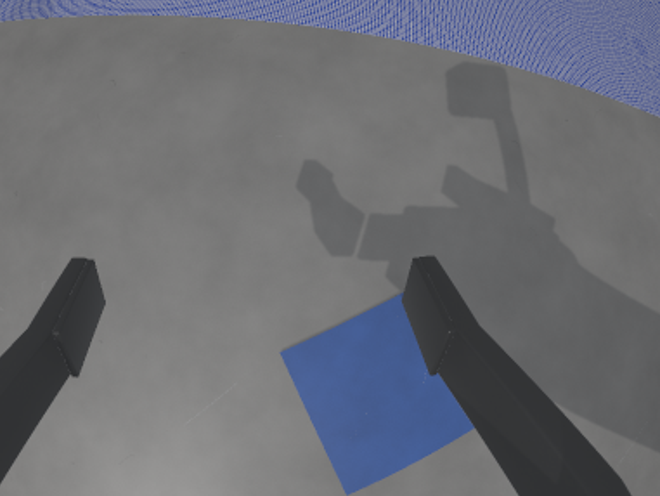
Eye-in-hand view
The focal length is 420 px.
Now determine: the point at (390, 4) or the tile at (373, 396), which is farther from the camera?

The point at (390, 4), it's more distant.

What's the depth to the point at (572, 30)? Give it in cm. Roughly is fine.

About 156 centimetres.

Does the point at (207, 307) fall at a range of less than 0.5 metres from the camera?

yep

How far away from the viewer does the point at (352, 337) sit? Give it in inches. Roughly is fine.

Roughly 11 inches from the viewpoint.

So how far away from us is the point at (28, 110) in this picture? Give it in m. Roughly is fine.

Close to 0.30 metres.

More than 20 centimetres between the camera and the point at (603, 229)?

yep

